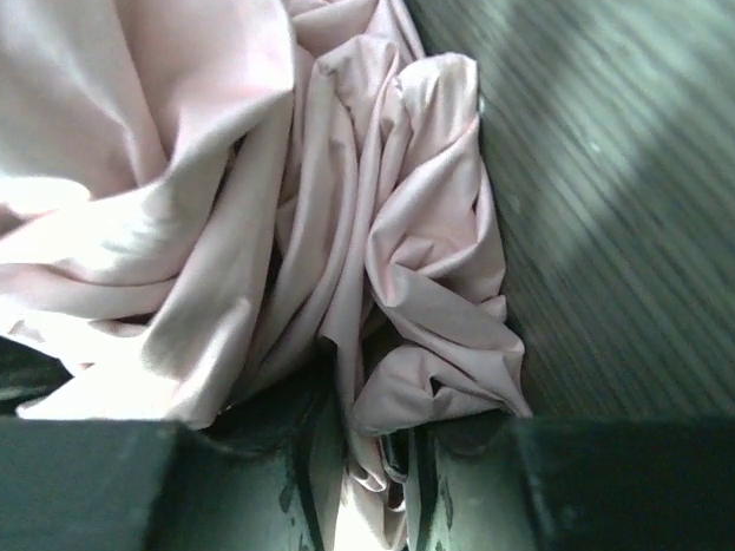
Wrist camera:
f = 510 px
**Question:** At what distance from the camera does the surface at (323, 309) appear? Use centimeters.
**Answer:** 9 centimeters or so.

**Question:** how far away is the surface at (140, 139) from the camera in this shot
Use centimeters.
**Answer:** It's 8 centimeters away.

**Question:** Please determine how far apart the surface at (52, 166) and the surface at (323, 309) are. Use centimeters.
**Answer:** About 5 centimeters.

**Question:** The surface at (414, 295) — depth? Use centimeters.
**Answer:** Approximately 9 centimeters.

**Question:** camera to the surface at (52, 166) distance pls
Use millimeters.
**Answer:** The camera is 82 millimeters from the surface at (52, 166).

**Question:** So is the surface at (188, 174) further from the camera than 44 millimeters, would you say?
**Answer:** yes

